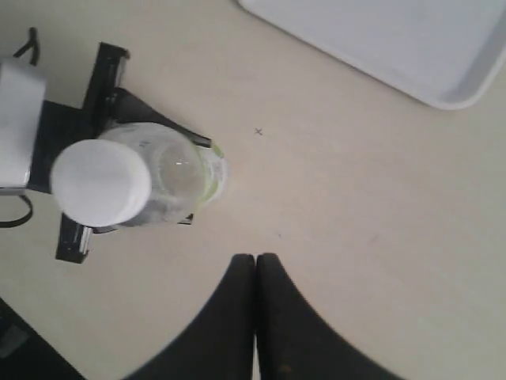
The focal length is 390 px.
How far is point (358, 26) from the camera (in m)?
0.390
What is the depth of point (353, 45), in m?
0.389
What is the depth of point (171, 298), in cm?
40.4
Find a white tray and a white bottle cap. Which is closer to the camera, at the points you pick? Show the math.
White tray: pixel (438, 51), depth ≈ 37.2 cm
White bottle cap: pixel (100, 178), depth ≈ 17.7 cm
Depths: 17.7 < 37.2
Closer: white bottle cap
